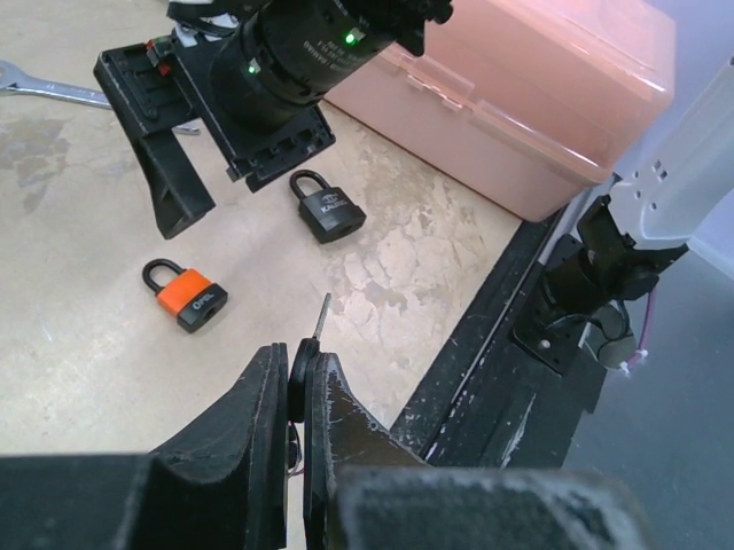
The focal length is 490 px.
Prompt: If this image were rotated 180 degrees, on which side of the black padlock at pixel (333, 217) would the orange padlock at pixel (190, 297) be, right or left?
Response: Right

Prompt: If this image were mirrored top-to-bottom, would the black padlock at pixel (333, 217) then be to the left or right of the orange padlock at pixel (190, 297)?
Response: Right

